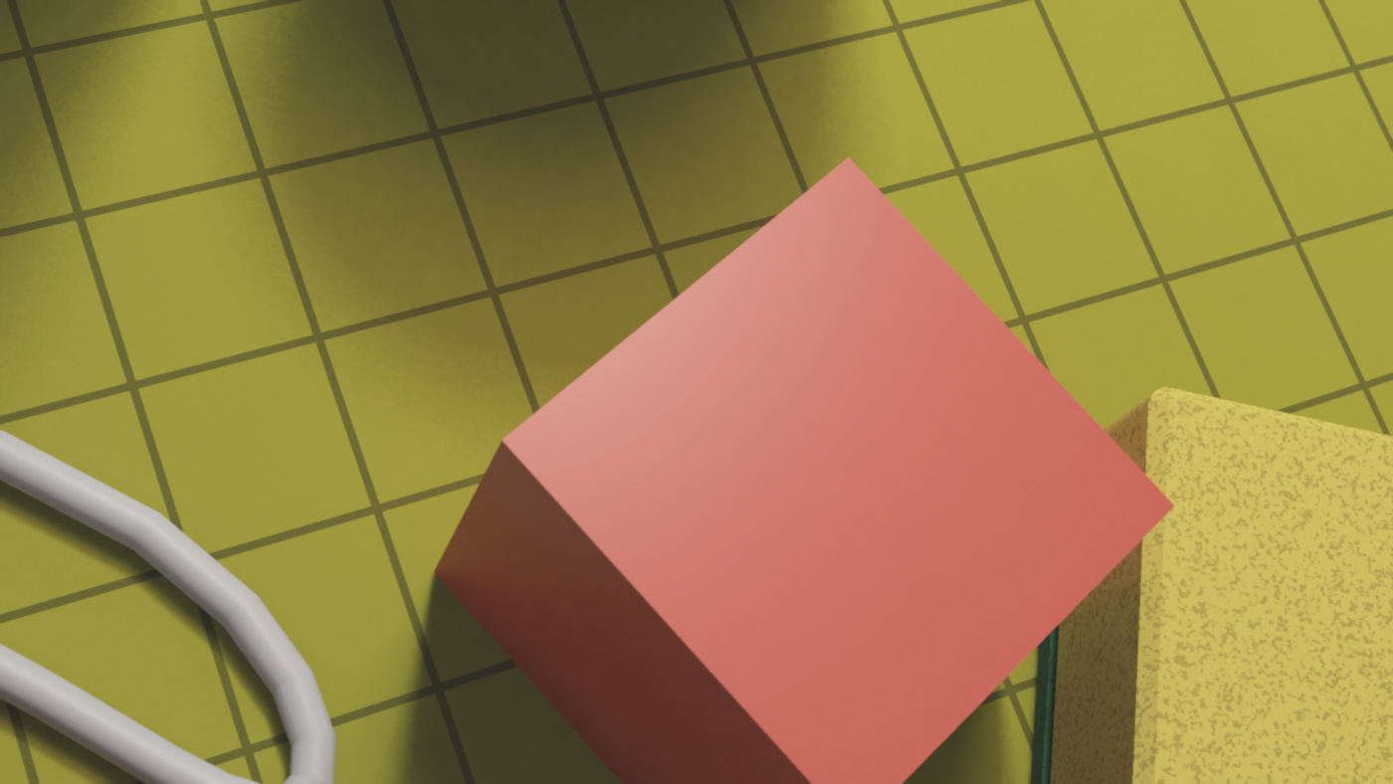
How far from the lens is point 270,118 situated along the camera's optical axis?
29.4 centimetres

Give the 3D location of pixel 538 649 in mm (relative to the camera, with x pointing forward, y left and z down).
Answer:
(264, 20, 33)

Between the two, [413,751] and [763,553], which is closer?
[763,553]

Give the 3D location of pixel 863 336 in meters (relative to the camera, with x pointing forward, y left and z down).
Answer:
(0.241, -0.020, -0.006)

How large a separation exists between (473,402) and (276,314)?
0.097 ft

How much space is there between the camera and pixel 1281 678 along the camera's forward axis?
0.26m

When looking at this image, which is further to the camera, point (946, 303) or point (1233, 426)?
point (1233, 426)

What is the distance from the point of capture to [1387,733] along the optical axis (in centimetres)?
26.5

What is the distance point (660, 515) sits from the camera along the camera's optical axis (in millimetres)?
227

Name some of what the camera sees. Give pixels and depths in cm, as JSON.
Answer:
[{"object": "cube", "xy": [796, 513], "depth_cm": 23.2}]

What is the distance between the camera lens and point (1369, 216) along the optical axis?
1.105 feet

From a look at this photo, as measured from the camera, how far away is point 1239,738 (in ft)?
0.85

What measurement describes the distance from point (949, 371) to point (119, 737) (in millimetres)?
112

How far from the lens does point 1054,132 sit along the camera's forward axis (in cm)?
32.7

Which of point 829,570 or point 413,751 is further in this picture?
point 413,751

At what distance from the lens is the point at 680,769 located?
25.2cm

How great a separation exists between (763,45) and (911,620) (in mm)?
119

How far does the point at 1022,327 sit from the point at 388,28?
0.10 metres
